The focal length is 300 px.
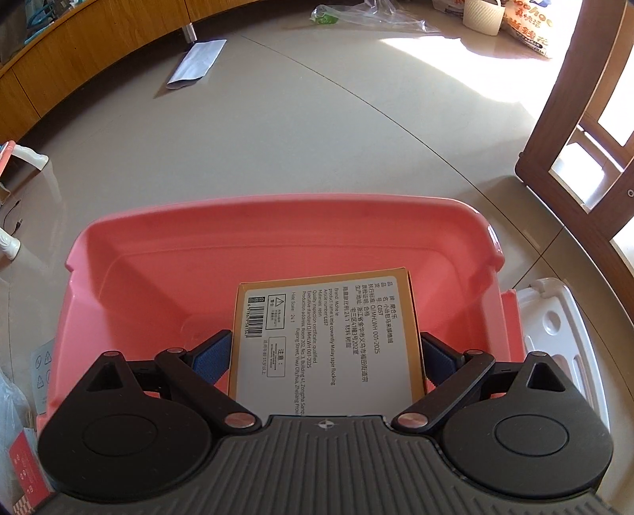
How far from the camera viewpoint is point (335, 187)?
0.363m

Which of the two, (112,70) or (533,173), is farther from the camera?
(112,70)

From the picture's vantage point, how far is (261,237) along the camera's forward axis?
17.5 cm

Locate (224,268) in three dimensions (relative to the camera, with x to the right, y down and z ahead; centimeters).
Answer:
(-7.2, 0.4, 20.2)

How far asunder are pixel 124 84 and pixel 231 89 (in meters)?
0.499

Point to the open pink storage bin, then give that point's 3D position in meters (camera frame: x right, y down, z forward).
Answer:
(278, 222), at (-0.026, -0.023, 0.164)

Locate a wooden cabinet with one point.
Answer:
[60,67]

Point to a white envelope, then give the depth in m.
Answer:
(197, 61), 0.586 m

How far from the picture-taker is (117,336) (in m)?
0.181

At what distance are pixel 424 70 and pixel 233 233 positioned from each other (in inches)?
23.33

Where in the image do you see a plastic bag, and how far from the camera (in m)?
(357, 15), 0.653 m

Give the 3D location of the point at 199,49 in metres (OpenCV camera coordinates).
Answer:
(-0.368, -0.629, 0.635)

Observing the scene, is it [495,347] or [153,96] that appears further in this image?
[153,96]

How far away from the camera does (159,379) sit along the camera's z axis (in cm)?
8.2

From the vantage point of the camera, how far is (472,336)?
0.141 meters

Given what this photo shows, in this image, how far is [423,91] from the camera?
1.536 ft

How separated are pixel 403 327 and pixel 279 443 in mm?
82

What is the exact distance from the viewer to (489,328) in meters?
0.126

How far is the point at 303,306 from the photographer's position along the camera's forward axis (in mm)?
134

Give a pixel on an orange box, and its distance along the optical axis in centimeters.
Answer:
[325, 337], 12.6 centimeters

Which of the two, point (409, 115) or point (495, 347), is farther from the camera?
point (409, 115)

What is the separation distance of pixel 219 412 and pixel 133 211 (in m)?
0.151
